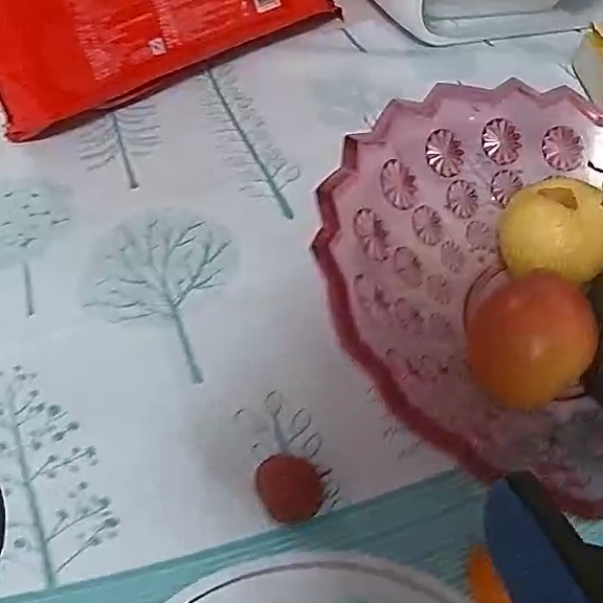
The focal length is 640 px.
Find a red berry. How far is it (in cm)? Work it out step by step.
Location: (290, 490)
Edge pixels: (253, 489), (328, 489)
Size in the image = 328 - 253 = 75 px
Real size: about 3.3 cm
Depth = focal length * real size / size in the image = 640 * 3.3 / 75 = 28.2 cm
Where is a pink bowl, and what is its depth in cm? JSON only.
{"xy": [387, 223], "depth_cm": 34.4}
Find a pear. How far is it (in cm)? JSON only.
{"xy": [555, 228], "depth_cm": 31.2}
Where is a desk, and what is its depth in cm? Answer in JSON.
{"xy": [31, 265], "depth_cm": 39.4}
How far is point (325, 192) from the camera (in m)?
0.313
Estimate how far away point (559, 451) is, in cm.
26.9
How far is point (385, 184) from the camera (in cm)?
34.8
